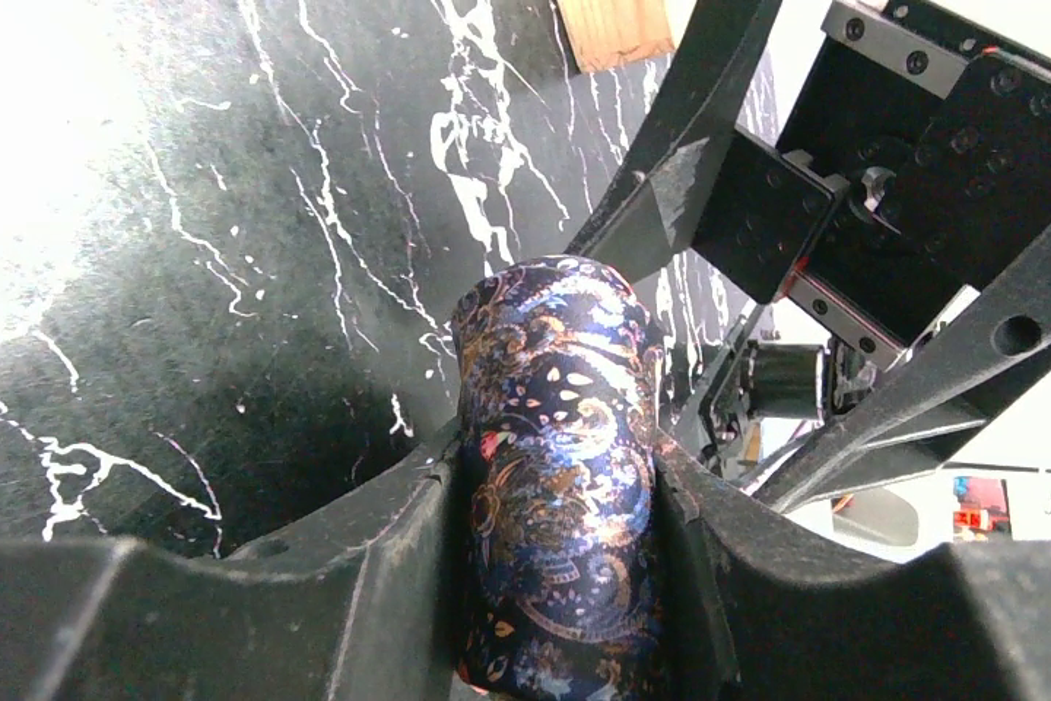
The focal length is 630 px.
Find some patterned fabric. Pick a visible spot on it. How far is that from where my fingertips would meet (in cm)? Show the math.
Where the fingertips would meet: pixel (553, 431), depth ≈ 14.9 cm
Patterned fabric: pixel (555, 336), depth ≈ 10.9 cm
Forward = object depth - fingertip depth = 10.9 - 14.9 = -4.0 cm
Right of the fingertips ≈ 0.1 cm
Down from the fingertips ≈ -2.1 cm
Total distance = √(forward² + right² + down²) = √((-4.0)² + 0.1² + (-2.1)²) = 4.5 cm
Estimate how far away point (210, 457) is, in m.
0.150
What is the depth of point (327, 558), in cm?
6.6
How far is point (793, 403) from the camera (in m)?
0.491
